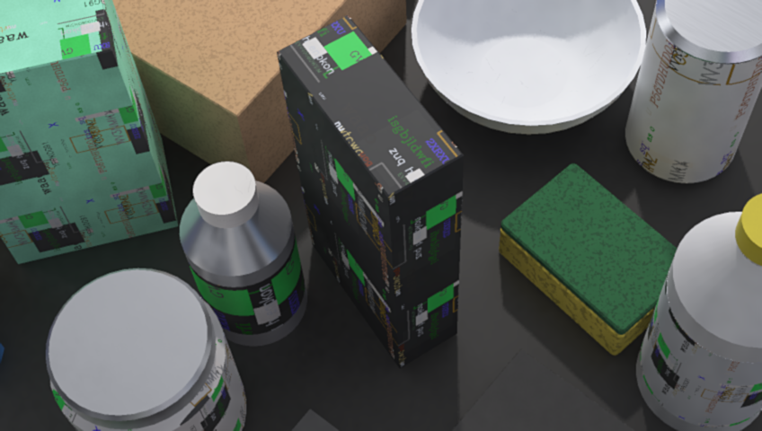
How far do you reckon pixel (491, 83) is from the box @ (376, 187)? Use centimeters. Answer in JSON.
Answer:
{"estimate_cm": 25.9}
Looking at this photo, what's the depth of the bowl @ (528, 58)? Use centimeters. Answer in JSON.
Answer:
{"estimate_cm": 73.9}
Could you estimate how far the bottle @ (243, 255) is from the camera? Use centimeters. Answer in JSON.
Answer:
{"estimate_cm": 57.3}
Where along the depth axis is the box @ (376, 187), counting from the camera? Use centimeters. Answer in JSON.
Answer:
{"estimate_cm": 49.2}
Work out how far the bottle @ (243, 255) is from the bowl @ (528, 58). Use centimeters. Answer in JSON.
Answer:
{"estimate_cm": 26.0}
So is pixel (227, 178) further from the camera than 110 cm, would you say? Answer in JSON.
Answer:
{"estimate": false}
